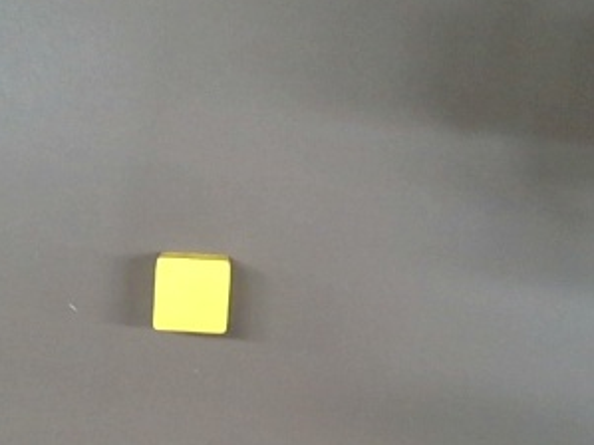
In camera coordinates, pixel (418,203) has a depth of 574 millimeters.
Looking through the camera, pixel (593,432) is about 596 millimeters away.
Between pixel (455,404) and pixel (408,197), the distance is 158 millimeters.
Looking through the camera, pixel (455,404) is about 584 millimeters away.
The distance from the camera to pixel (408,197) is 573 millimeters.
